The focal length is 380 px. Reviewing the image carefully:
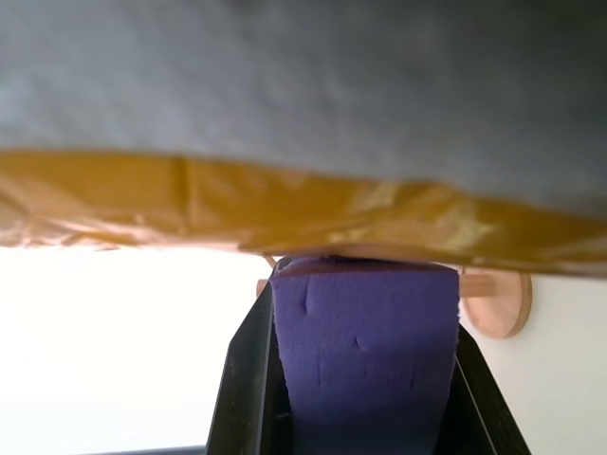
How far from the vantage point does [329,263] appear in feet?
0.193

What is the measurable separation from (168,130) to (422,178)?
40 mm

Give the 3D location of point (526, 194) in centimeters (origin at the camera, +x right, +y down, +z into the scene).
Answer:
(3.4, -0.5, 5.7)

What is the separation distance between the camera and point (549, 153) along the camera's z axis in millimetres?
55

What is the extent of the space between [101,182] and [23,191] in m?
0.016

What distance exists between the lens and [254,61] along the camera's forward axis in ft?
0.183

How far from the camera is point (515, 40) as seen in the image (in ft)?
0.175

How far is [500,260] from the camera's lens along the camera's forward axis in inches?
2.57

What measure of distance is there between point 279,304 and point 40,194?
0.048 metres

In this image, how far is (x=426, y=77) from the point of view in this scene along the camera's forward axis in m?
0.054

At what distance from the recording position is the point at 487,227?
0.060m

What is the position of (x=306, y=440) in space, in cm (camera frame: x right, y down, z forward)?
(0.1, 3.4, 6.0)

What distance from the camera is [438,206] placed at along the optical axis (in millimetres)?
59

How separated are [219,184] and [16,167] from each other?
36 mm

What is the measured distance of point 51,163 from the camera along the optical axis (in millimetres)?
63

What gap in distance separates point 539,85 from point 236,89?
0.044m

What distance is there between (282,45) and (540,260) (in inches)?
2.22

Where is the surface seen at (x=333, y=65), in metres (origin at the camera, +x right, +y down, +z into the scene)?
(0.005, -0.024, 0.055)
